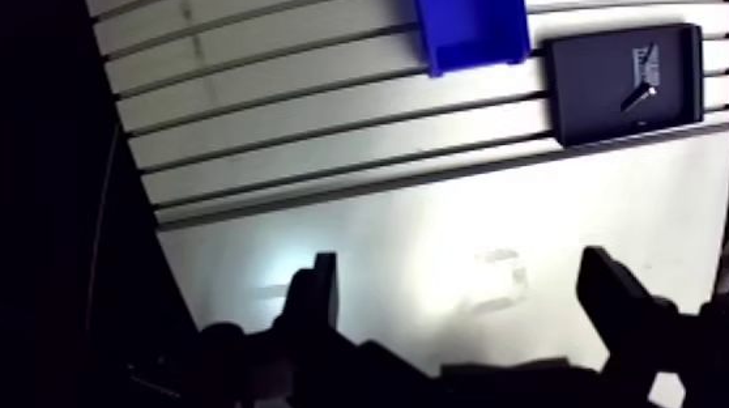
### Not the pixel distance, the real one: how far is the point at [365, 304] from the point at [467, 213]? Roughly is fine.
181 mm

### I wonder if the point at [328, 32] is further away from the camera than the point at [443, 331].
no

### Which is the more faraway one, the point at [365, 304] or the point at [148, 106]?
the point at [365, 304]

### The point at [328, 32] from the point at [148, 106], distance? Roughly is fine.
232 mm

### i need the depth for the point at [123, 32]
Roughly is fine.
512 mm

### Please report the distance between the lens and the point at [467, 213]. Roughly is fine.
599 mm

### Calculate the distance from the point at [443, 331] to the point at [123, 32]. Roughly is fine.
567 mm

